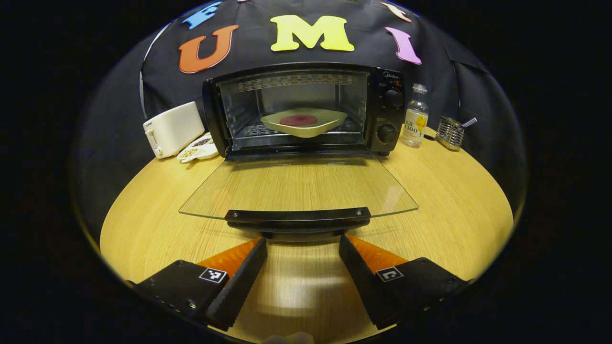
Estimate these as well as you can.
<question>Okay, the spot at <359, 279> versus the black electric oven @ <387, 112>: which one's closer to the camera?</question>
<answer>The spot at <359, 279></answer>
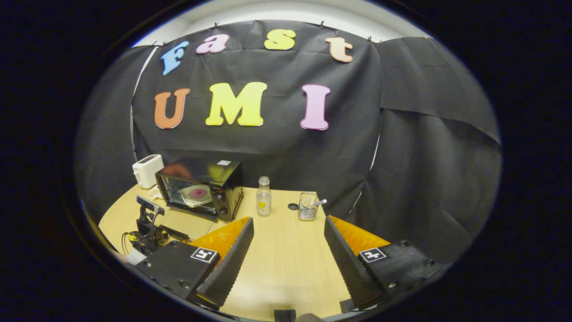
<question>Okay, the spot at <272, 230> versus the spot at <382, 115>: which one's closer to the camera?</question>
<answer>The spot at <272, 230></answer>
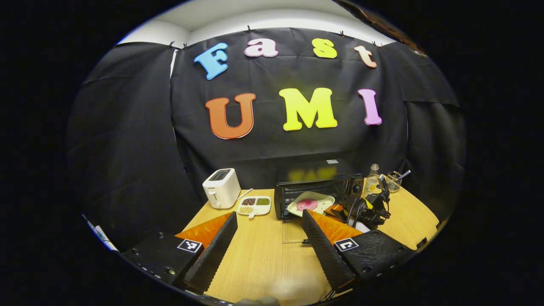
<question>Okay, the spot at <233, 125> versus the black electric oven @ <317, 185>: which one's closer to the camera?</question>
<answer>The black electric oven @ <317, 185></answer>
